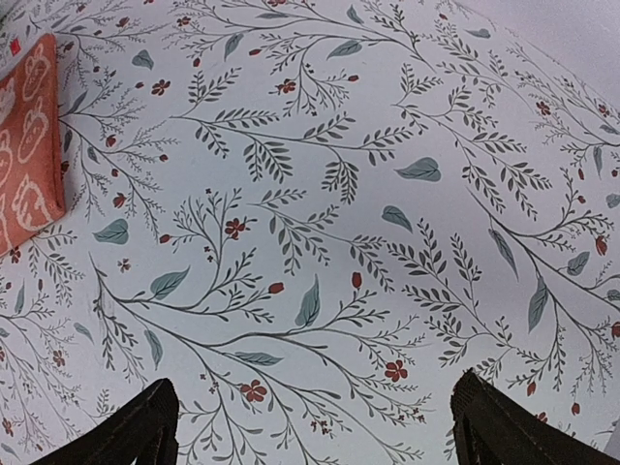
<question>By how much, and which way, is the orange towel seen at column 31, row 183 off to the side of the gripper?</question>
<answer>0.235 metres left</answer>
<question>Needed: the hand-frame displacement taking the fingertips to the floral cloth seen at column 341, row 205.</question>
<answer>0.019 metres right, 0.011 metres up, 0.137 metres forward</answer>
<question>After a 0.09 metres push forward along its pointing axis, is the end effector still shy of the orange towel?</question>
<answer>Yes</answer>
